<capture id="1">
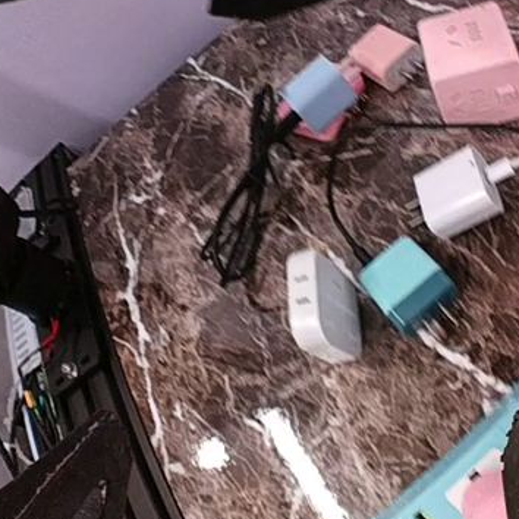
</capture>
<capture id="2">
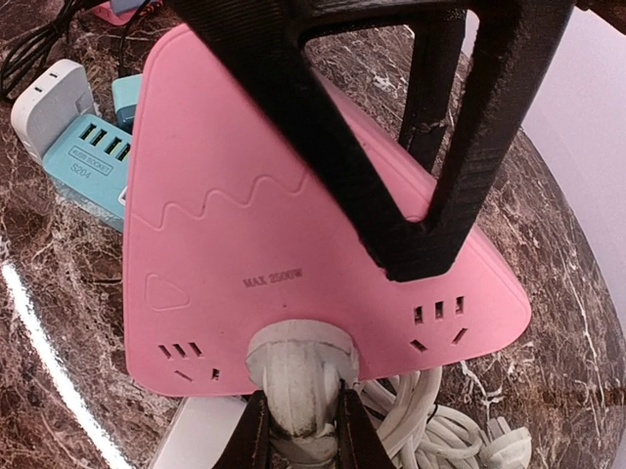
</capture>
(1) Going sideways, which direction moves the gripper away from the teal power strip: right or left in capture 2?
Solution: right
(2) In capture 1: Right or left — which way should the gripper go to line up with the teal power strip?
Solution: right
